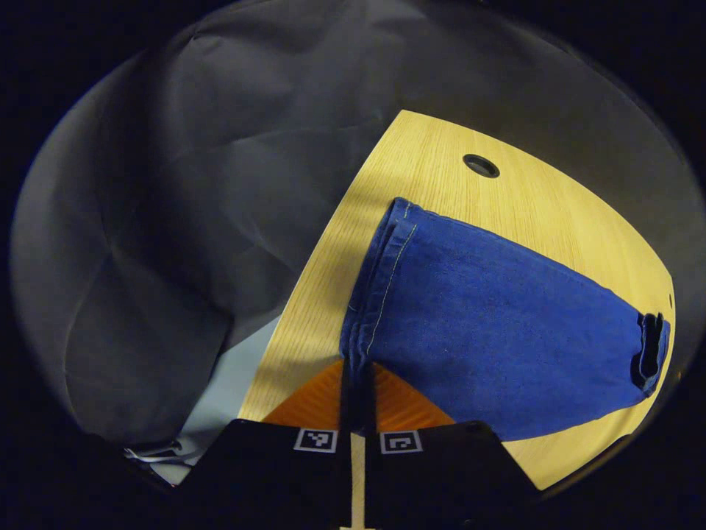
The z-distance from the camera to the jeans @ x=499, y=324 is 14 centimeters.
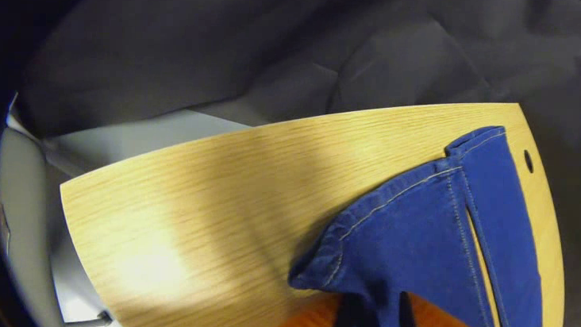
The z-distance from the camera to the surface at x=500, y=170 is 27 centimeters.
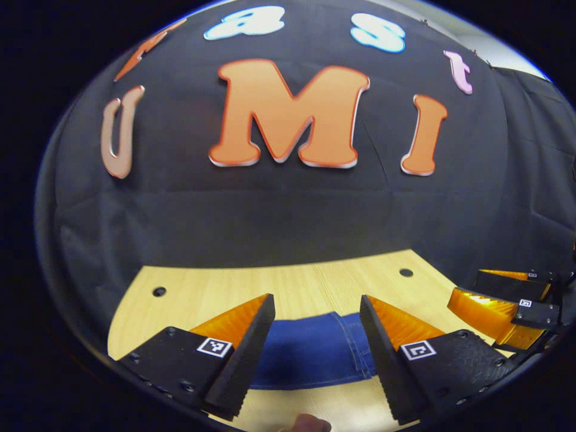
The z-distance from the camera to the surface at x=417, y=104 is 33 centimeters.
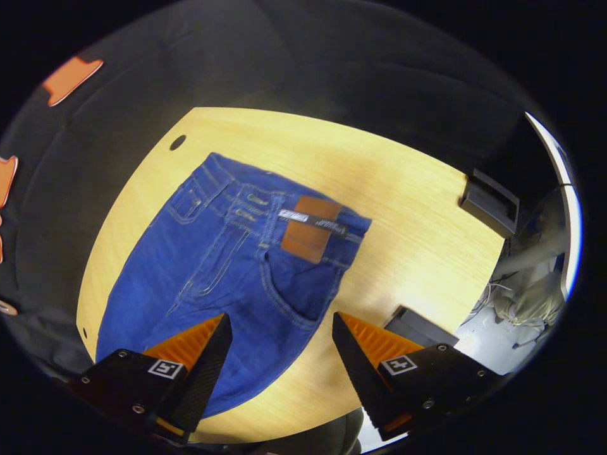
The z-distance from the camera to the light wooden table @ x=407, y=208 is 19 centimeters.
